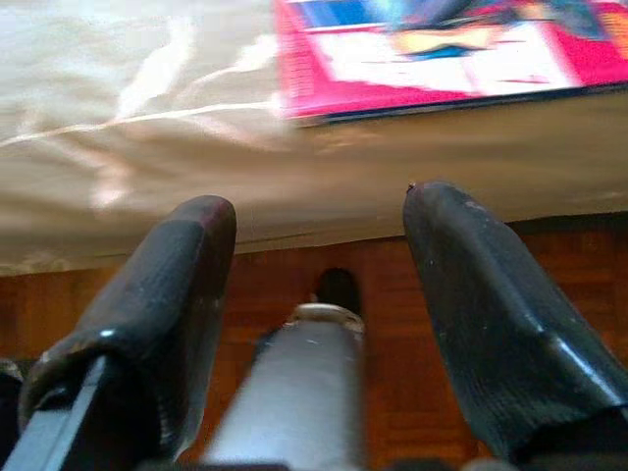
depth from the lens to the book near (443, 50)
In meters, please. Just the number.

0.217

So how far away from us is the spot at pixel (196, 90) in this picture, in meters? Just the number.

0.234

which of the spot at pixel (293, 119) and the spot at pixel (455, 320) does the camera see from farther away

spot at pixel (293, 119)

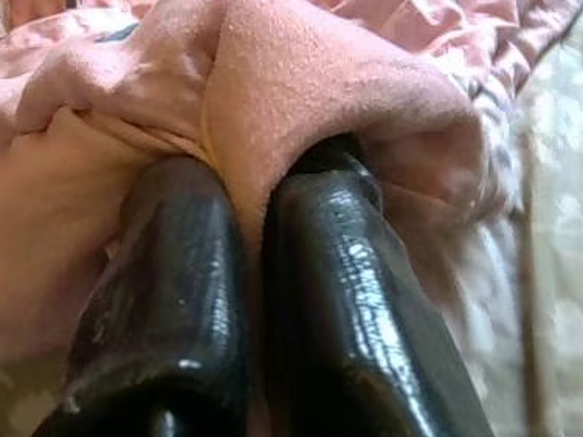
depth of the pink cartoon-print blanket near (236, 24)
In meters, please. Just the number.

0.091

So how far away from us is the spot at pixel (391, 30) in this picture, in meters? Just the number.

0.564

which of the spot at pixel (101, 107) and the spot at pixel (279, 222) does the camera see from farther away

spot at pixel (101, 107)

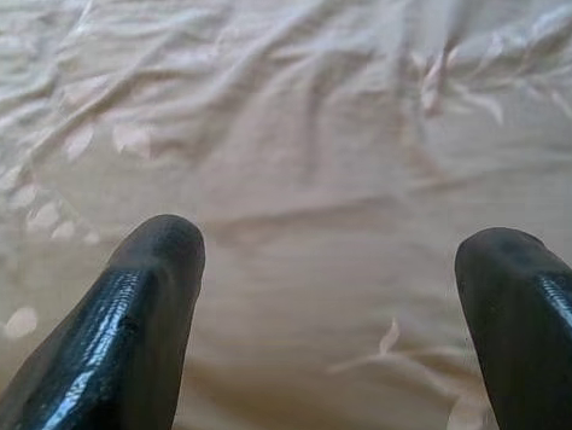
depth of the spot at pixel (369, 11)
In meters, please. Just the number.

0.441

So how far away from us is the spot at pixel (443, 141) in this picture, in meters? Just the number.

0.359

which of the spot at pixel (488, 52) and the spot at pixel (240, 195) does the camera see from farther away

spot at pixel (488, 52)

